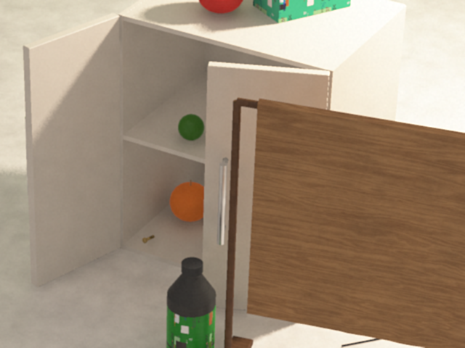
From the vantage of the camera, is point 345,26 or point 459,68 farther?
point 459,68

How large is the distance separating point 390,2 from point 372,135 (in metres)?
0.45

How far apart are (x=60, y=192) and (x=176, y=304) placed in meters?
0.29

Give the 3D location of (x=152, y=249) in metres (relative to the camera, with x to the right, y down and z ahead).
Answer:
(-0.125, 0.118, 2.574)

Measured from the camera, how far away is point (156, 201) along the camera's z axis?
8.690ft

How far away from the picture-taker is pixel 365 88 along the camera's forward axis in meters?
2.39

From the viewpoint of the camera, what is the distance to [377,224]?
2112mm

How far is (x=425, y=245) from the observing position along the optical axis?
2.11 m

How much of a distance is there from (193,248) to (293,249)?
439mm

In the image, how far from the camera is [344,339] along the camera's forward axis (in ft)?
7.87

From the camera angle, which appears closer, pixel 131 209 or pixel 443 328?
pixel 443 328

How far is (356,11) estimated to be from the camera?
95.43 inches

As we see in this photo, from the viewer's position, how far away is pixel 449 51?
323.5cm

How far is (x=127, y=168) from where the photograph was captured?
2.53 meters

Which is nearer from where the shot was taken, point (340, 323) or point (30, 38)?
point (340, 323)

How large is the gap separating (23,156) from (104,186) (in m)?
0.37

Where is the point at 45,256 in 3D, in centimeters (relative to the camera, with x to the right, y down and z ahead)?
(-27.9, 12.3, 246.9)

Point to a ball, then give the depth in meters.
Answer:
(191, 127), 2.450 meters
